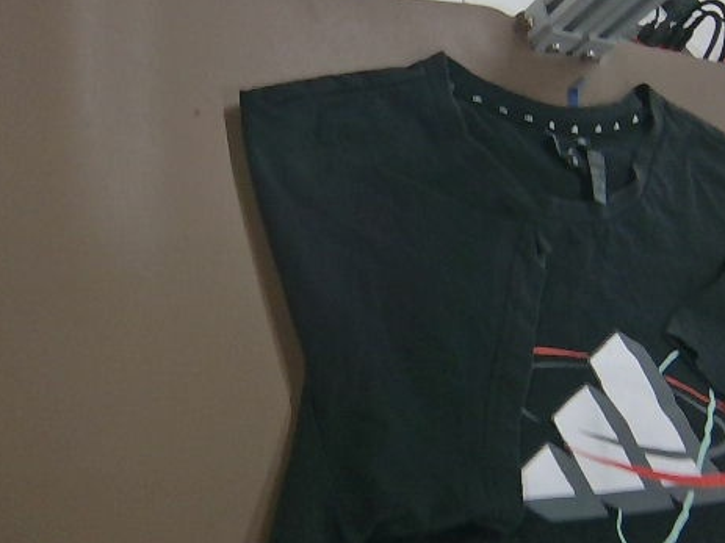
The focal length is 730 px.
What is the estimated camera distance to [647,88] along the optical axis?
0.573 meters

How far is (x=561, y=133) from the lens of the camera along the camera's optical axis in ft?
1.710

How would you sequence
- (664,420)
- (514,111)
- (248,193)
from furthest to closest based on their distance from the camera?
(514,111) > (664,420) > (248,193)

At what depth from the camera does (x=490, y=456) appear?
1.325 ft

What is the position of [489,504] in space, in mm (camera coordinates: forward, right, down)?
(390, 67, 124)

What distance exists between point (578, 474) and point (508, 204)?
0.171 metres

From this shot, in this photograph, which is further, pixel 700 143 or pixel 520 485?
pixel 700 143

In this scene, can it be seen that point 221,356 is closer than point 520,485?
Yes

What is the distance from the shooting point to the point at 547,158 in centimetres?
50.7

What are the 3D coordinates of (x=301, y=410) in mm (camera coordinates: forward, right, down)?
(363, -31, 70)

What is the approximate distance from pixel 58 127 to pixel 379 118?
0.191 meters

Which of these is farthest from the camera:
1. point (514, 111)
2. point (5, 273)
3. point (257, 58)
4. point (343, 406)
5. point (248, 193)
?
point (514, 111)

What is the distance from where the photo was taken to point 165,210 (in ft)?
1.237

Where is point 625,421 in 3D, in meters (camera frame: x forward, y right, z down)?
(0.460, 0.162, 0.093)

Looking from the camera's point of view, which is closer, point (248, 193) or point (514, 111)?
point (248, 193)

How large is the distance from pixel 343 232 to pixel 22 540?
222 mm

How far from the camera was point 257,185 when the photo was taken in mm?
402

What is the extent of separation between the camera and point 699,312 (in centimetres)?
52.0

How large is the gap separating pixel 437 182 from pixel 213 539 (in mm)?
248

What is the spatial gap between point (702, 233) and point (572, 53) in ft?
0.535

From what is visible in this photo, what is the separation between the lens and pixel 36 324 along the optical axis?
331mm

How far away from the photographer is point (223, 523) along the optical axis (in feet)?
1.105

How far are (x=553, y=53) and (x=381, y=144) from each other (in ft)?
0.592
